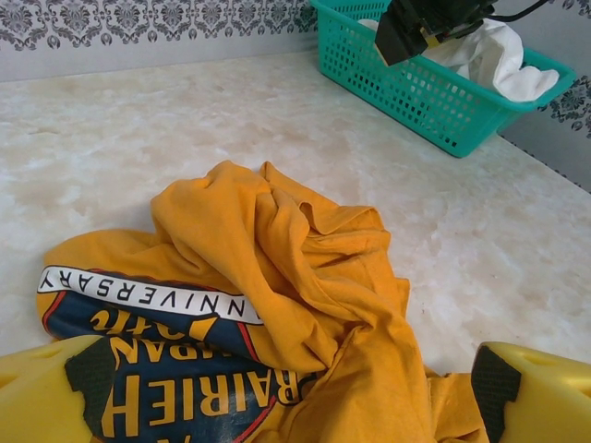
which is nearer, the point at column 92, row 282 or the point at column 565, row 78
The point at column 92, row 282.

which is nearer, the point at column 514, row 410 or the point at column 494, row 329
The point at column 514, row 410.

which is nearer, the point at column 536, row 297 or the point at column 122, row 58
The point at column 536, row 297.

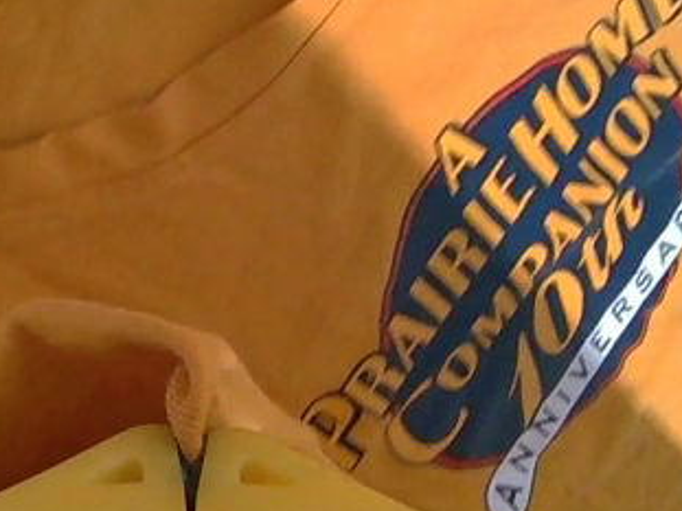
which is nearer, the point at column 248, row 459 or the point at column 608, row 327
The point at column 248, row 459.

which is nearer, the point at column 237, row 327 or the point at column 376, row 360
The point at column 237, row 327.

